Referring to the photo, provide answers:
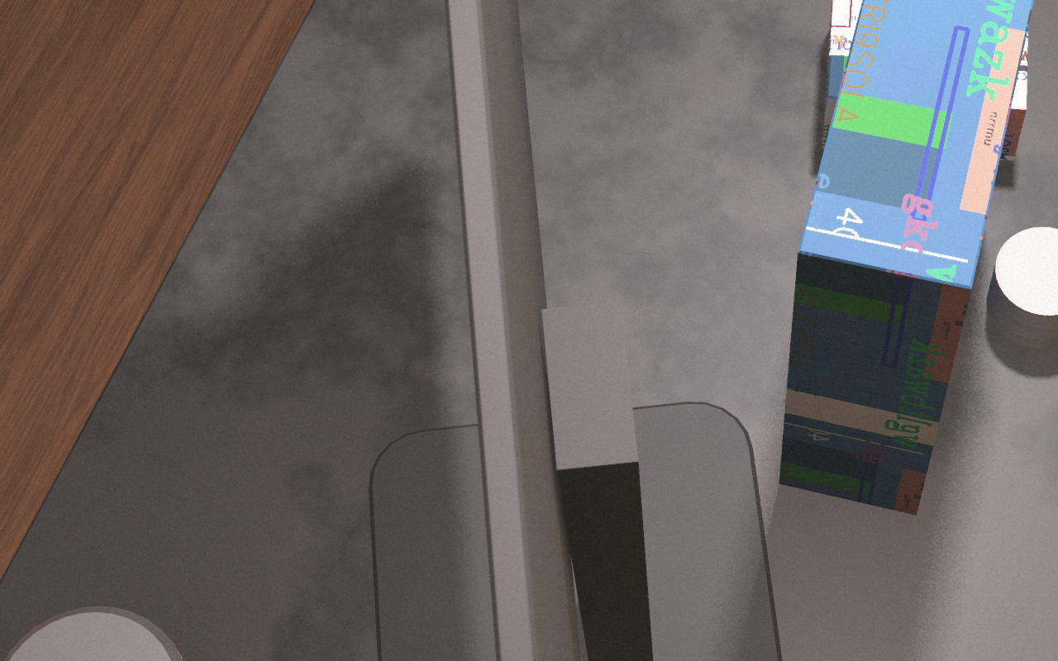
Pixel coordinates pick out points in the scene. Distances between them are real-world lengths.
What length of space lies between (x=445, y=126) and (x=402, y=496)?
19.5 centimetres

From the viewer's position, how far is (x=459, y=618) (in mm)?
928

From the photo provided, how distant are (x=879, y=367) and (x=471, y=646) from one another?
0.727ft

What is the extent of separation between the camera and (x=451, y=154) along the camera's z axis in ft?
3.413

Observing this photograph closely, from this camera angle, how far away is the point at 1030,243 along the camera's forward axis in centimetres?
95.9

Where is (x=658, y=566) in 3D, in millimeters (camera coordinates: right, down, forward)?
(55, 101, 932)

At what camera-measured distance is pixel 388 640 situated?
3.040 feet

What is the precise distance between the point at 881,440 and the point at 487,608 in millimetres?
183

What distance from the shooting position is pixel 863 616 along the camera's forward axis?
3.038 feet

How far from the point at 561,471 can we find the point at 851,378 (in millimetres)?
209

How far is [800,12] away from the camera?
1.060 m

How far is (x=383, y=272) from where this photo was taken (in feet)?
3.330

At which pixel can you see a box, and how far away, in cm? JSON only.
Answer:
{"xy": [895, 243], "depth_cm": 75.7}

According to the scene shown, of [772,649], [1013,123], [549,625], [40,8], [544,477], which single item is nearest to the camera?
[549,625]

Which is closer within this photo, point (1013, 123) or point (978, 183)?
point (978, 183)

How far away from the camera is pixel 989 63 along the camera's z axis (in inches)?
30.93

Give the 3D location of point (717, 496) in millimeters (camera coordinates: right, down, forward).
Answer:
(82, 72, 944)

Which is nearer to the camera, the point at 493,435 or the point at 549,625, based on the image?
the point at 493,435
